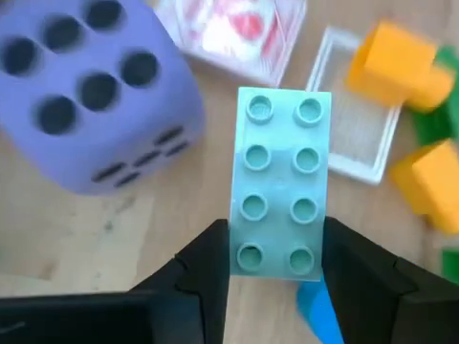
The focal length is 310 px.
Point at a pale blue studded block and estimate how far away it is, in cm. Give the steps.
Pixel: (277, 196)
Endpoints: (273, 277), (285, 89)
Span in pixels = √((285 - 273)² + (277 - 89)²) = 188 px
True span ≈ 5.9 cm
Distance = focal length · true span / span in pixels = 310 · 5.9 / 188 = 9.7 cm
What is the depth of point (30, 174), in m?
0.191
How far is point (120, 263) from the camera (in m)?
0.191
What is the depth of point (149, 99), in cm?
12.7
